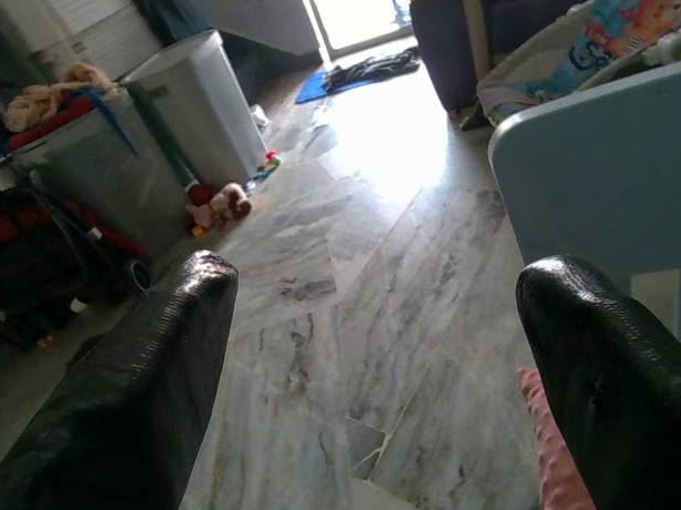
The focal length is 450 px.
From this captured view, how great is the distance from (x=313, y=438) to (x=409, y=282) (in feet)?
1.58

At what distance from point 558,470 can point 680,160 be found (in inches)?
12.65

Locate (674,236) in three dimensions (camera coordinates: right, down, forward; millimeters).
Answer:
(329, -18, 434)

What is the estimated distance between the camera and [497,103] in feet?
4.37

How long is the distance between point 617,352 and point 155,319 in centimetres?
7.0

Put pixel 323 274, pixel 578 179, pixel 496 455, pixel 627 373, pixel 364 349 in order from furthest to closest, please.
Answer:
pixel 323 274, pixel 364 349, pixel 496 455, pixel 578 179, pixel 627 373

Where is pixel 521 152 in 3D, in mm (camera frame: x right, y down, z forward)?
(169, -95, 415)

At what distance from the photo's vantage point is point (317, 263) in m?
1.44

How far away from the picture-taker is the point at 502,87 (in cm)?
140.3

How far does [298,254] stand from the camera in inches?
59.22

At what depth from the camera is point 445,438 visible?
911 mm

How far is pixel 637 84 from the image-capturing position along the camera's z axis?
374 millimetres

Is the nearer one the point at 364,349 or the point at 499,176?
the point at 499,176

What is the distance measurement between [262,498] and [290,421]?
6.70 inches

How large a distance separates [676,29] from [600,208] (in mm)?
1134

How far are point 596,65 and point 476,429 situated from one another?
3.707ft

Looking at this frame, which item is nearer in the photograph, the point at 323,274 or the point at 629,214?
the point at 629,214

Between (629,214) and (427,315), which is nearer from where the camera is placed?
(629,214)

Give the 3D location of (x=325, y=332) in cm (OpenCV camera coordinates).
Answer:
(-4.1, 21.0, 122.0)

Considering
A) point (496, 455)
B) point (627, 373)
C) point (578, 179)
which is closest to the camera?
point (627, 373)

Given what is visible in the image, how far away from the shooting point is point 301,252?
4.936ft

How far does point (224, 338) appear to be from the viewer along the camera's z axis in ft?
0.32

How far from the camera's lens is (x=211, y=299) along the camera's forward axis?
0.279ft
